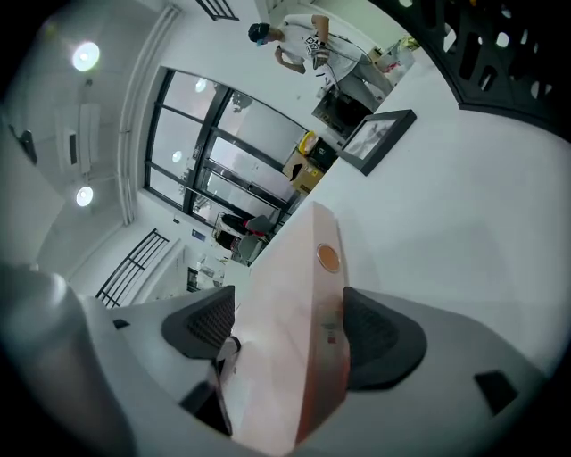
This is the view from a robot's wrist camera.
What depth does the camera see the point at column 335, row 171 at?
Around 0.292 metres.
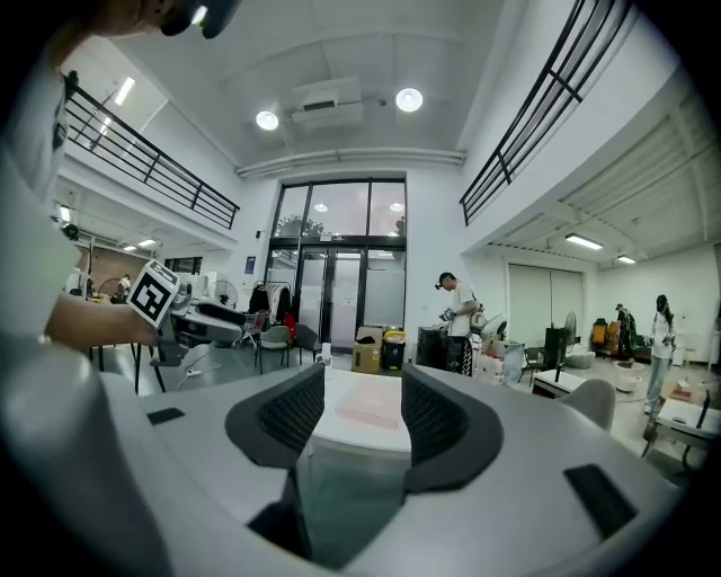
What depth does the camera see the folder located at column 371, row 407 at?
Around 0.582 metres.
